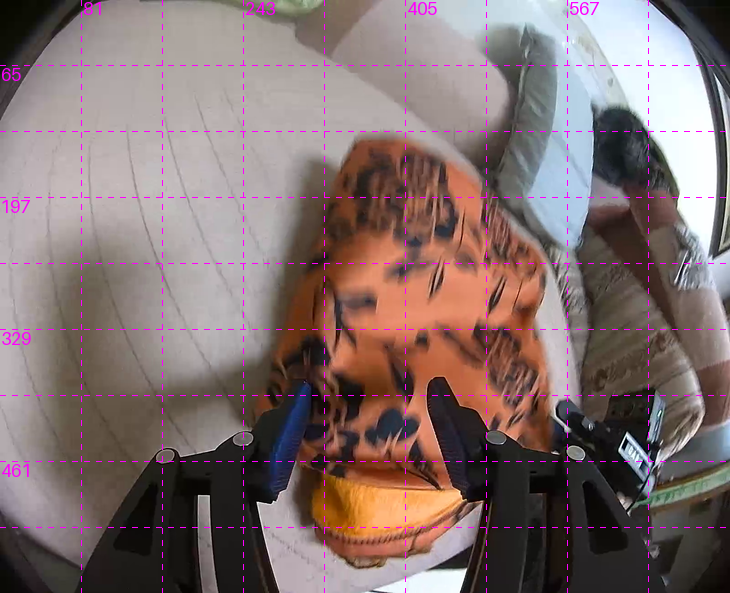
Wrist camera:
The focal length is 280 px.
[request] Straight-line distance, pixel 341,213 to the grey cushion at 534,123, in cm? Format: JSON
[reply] {"value_cm": 64}
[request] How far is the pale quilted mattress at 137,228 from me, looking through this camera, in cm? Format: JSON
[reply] {"value_cm": 14}
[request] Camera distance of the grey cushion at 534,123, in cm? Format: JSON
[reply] {"value_cm": 48}
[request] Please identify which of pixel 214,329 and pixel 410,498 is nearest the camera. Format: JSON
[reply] {"value": "pixel 410,498"}
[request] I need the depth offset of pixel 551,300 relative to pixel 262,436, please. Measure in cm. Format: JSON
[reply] {"value_cm": 54}
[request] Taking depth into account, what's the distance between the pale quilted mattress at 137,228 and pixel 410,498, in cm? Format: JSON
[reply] {"value_cm": 24}
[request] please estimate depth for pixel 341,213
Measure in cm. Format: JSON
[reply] {"value_cm": 18}
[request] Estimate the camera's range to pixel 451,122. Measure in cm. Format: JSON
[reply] {"value_cm": 53}
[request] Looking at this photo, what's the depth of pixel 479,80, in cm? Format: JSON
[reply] {"value_cm": 47}
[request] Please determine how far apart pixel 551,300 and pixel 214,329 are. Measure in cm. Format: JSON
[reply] {"value_cm": 73}
